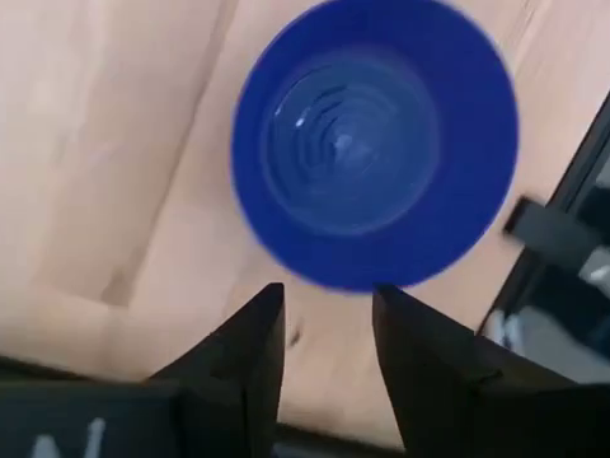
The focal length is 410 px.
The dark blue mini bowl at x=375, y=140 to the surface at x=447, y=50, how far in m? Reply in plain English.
Straight line: 0.053 m.
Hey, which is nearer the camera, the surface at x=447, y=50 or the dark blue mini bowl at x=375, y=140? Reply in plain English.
The surface at x=447, y=50.
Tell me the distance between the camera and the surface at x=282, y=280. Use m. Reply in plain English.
It's 0.218 m away.
